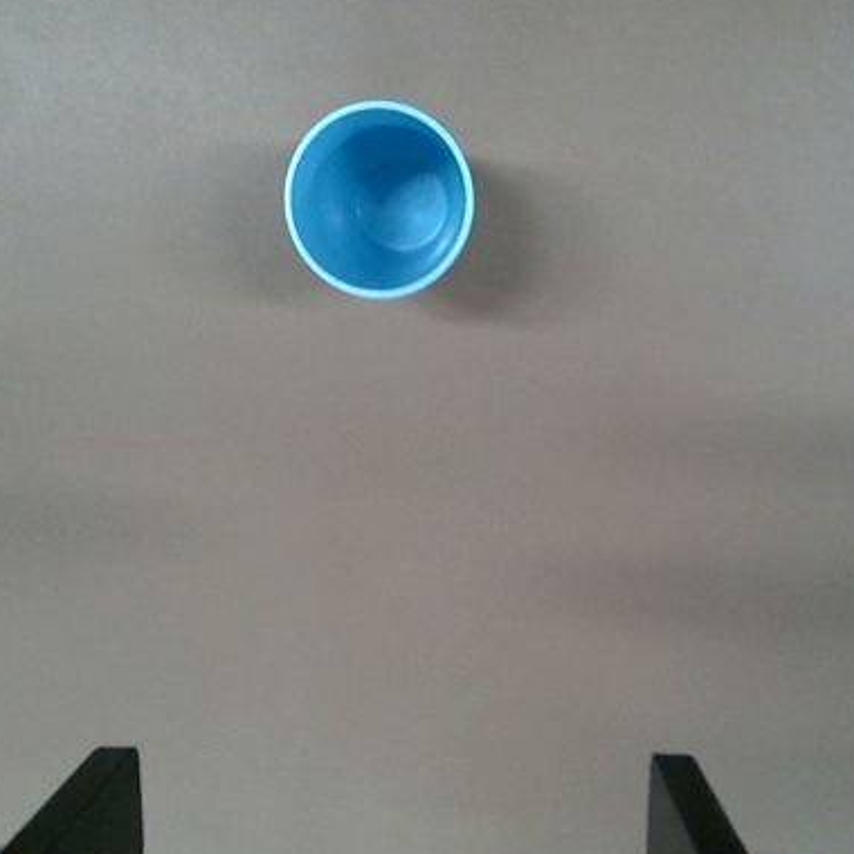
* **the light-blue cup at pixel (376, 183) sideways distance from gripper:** left: 1 in
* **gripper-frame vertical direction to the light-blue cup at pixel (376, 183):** up
